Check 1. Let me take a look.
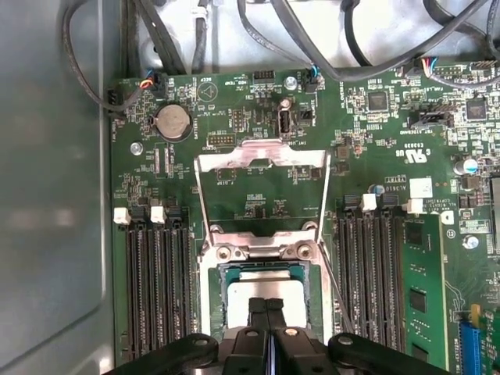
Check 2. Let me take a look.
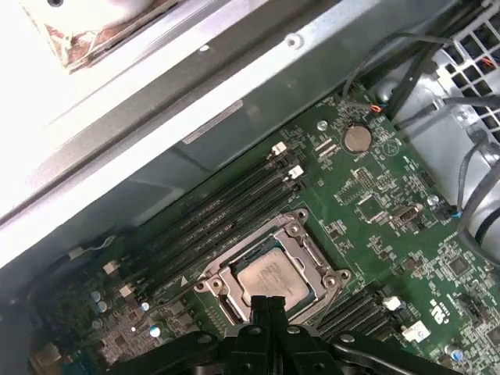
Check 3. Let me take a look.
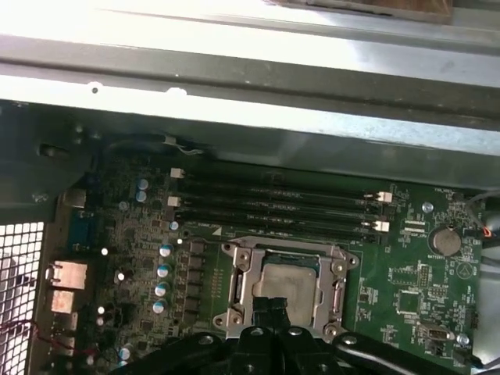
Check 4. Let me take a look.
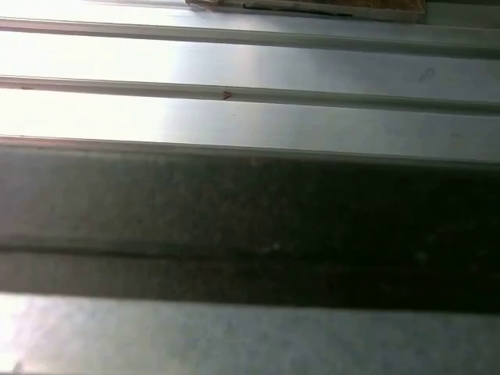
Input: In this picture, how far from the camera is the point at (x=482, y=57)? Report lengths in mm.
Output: 209 millimetres.
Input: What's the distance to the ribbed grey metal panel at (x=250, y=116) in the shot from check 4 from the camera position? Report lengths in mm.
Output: 199 millimetres.
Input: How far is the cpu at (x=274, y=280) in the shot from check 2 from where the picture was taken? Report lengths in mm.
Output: 225 millimetres.
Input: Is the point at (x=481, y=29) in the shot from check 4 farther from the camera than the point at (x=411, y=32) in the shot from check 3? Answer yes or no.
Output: No.
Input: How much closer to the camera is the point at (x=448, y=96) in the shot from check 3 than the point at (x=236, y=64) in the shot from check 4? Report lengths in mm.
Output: 121 millimetres.
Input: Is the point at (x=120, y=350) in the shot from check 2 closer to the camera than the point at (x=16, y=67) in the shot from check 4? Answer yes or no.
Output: No.
